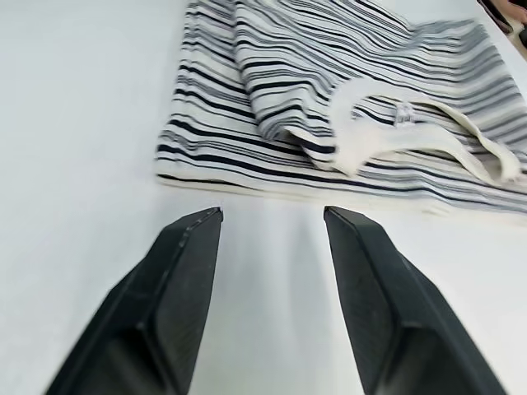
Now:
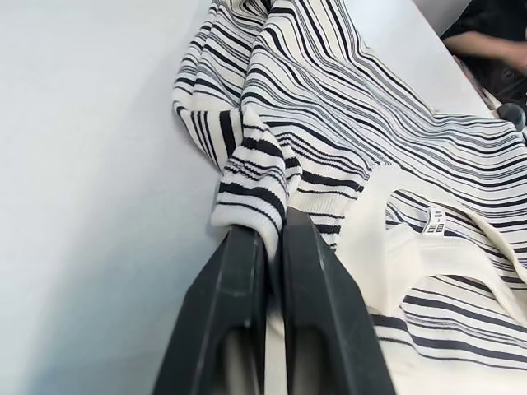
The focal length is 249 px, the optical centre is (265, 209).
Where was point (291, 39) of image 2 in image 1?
out of view
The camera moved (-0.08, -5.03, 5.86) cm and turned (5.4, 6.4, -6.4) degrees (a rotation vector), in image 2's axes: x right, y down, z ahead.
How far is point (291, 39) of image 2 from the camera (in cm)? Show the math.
In image 1: out of view, so can't triangulate
Estimated depth ≈ 16.7 cm
